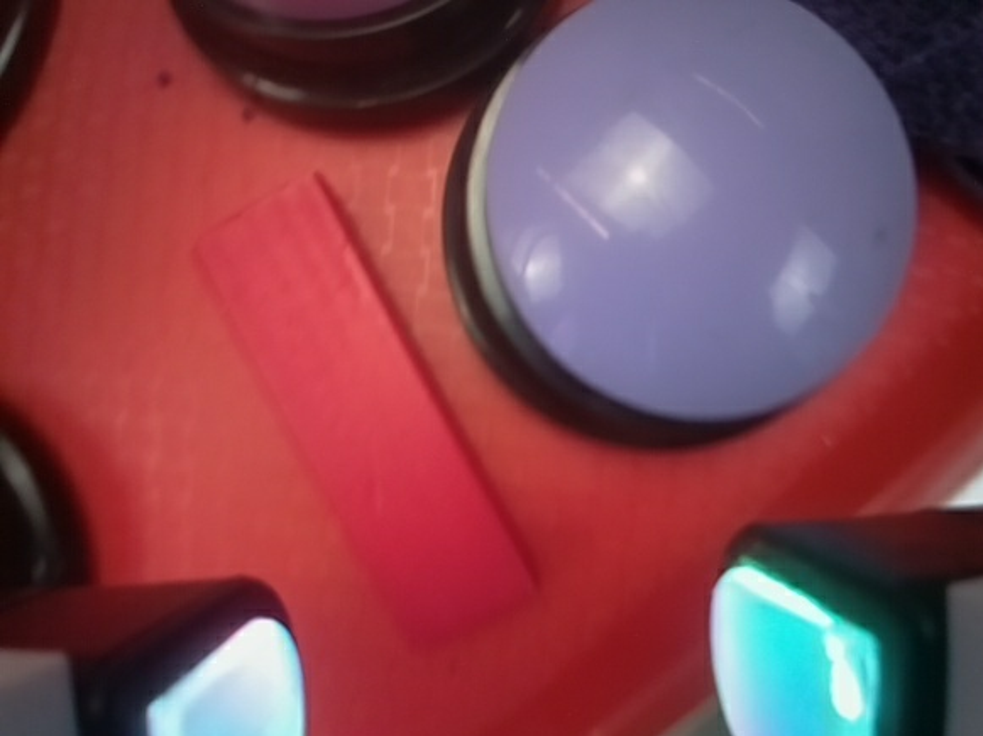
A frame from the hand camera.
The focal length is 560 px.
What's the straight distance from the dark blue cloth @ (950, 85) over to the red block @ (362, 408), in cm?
13.1 cm

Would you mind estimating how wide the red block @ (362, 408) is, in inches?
1.1 in

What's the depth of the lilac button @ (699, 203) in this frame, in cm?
8.3 cm

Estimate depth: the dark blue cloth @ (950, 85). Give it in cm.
9.9 cm

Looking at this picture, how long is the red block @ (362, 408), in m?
0.091 m

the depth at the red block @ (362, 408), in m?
0.107 m

